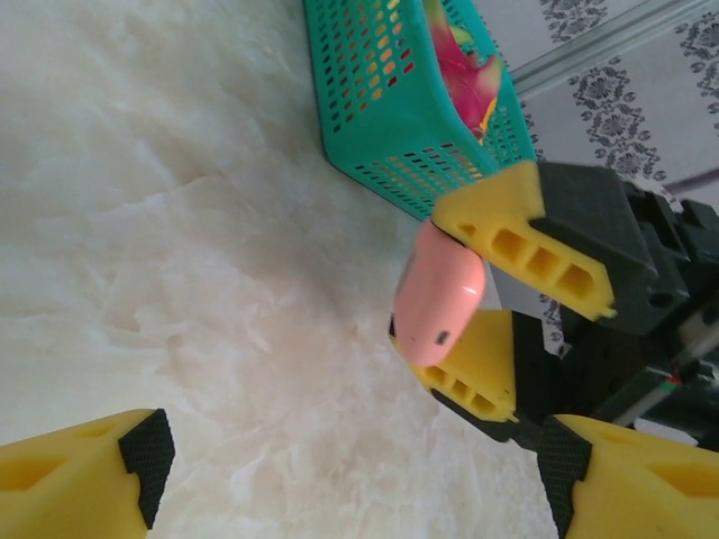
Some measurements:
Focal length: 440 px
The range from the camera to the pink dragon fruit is 366 mm.
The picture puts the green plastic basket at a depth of 281 mm.
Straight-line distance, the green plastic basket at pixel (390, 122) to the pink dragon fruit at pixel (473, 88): 129 mm.
